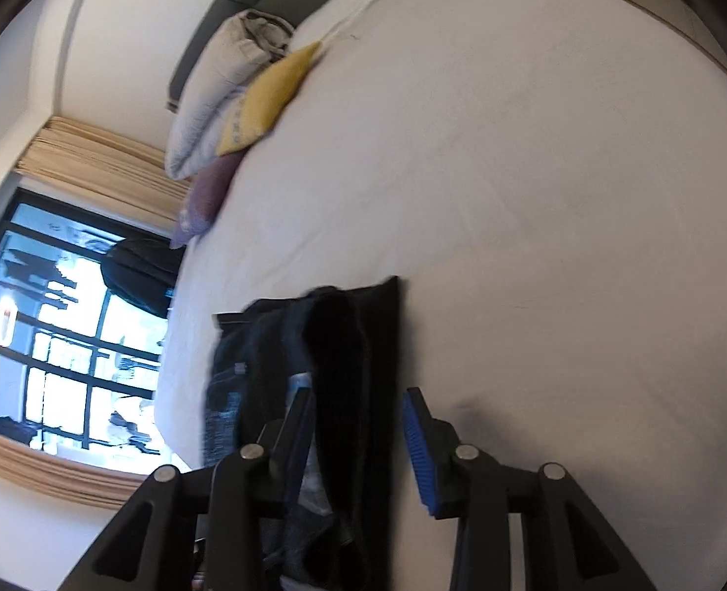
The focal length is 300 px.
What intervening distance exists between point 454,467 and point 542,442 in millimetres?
80

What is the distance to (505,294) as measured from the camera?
0.531ft

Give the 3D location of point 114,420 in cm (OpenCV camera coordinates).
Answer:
(-245.0, 118.1, 203.7)

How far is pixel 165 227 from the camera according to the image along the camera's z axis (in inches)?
73.67

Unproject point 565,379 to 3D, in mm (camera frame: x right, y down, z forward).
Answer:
(102, 40, 123)

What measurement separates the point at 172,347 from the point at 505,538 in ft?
3.79

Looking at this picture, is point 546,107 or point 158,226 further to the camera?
point 158,226

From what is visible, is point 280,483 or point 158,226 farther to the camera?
point 158,226

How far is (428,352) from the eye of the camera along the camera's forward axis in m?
0.19

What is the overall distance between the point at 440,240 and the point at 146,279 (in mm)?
2023

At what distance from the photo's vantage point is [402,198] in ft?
0.84

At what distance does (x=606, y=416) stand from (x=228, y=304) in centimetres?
56.4

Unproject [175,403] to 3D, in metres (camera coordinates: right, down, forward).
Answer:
(-0.537, 0.300, 0.708)

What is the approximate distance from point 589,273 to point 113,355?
2986 millimetres

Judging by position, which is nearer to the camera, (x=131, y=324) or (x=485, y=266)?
(x=485, y=266)

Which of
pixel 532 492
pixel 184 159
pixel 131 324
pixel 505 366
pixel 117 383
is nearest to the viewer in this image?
pixel 532 492

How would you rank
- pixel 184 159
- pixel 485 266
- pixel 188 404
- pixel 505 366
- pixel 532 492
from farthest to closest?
pixel 184 159 → pixel 188 404 → pixel 485 266 → pixel 505 366 → pixel 532 492

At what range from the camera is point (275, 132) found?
0.74 metres

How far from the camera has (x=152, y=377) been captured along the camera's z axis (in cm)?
215.8

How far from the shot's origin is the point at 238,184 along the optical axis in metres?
0.84

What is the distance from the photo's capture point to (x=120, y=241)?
150.9 cm

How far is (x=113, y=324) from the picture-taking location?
199.5cm

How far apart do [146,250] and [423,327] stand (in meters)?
2.05
